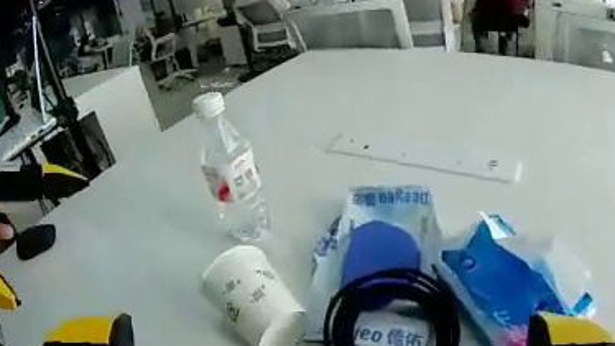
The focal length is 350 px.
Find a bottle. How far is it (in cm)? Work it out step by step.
Location: (229, 165)
Edges: (205, 174), (254, 159)
Size in pixels = √((254 − 205)² + (174 − 159)²) = 51 px
Actual size ≈ 5.9 cm
Distance from the camera = focal length × actual size ÷ size in pixels = 350 × 5.9 ÷ 51 = 40.5 cm
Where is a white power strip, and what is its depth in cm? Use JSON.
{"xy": [469, 162], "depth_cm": 51.3}
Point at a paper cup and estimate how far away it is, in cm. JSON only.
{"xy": [244, 285], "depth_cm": 29.2}
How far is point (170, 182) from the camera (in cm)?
60.2
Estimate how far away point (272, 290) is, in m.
0.29
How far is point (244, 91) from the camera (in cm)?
97.6
